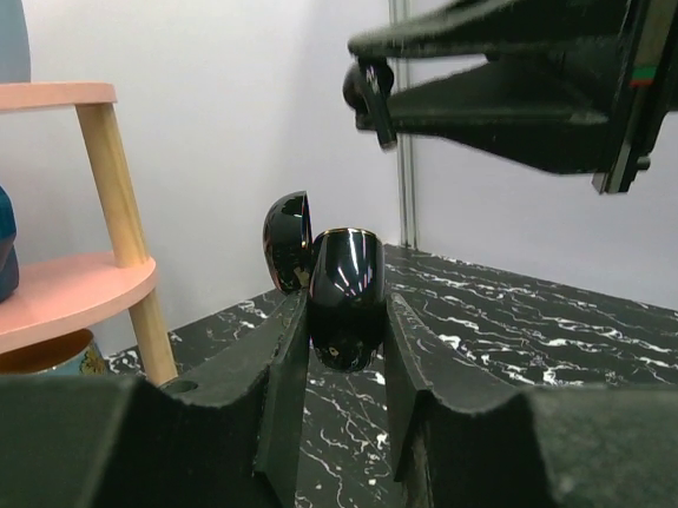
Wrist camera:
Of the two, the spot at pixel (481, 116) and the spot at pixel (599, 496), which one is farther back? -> spot at pixel (481, 116)
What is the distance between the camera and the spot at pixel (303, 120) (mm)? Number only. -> 827
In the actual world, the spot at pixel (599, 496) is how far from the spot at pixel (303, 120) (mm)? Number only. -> 842
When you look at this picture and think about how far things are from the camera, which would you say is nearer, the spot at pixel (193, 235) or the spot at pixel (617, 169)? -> spot at pixel (617, 169)
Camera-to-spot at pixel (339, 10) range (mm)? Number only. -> 828
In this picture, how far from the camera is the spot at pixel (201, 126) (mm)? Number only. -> 705
